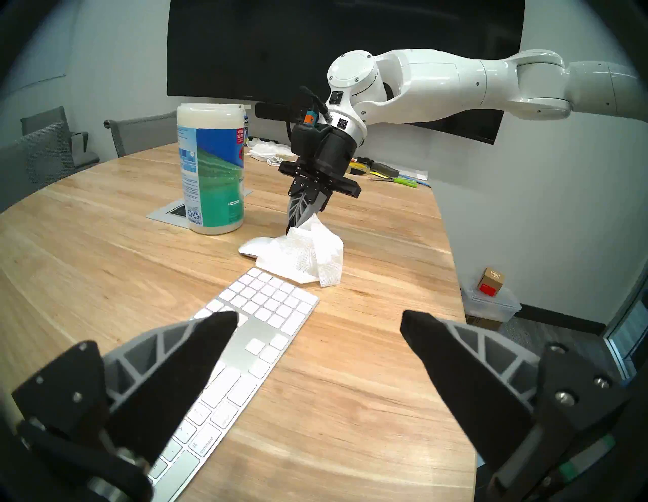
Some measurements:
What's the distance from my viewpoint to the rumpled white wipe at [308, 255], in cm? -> Roughly 36.2 cm.
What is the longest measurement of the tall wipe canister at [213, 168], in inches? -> Roughly 8.5 in.
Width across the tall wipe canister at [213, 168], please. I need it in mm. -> Roughly 102 mm.
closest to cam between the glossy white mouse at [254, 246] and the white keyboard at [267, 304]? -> The white keyboard.
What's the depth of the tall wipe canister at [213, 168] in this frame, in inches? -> Roughly 14.8 in.
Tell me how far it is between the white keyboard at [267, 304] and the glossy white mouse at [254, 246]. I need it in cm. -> Roughly 12.5 cm.
